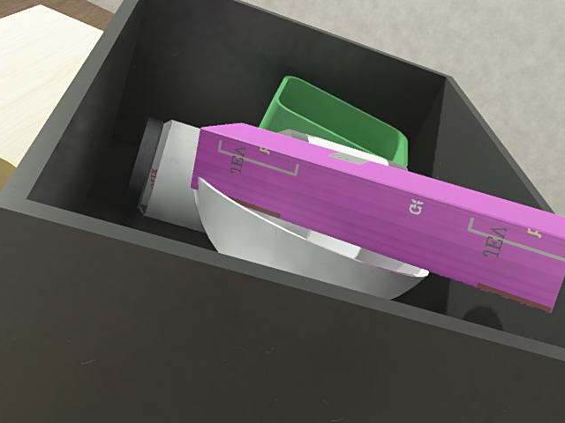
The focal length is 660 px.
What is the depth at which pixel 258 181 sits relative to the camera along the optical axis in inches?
14.65

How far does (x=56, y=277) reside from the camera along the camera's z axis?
0.244 metres

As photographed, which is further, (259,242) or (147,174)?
(147,174)

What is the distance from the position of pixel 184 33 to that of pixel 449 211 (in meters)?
0.352

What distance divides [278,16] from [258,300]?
0.392m

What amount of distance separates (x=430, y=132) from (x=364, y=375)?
1.268ft

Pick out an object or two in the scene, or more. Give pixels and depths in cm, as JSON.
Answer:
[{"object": "box", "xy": [392, 211], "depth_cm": 34.0}]

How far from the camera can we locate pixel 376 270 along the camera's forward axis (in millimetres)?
359

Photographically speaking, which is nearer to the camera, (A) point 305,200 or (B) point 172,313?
(B) point 172,313

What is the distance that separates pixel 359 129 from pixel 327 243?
0.485 feet

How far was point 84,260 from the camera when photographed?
0.241 m

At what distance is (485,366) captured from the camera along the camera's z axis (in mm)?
278

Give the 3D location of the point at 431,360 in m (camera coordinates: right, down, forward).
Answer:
(0.062, 0.062, 0.275)

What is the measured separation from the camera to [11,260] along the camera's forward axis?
0.239 meters

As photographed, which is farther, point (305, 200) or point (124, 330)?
point (305, 200)

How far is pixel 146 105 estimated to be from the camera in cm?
62.4

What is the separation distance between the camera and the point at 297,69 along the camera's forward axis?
612 mm

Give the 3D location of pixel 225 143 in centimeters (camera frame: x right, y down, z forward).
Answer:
(-3.3, -3.9, 37.7)
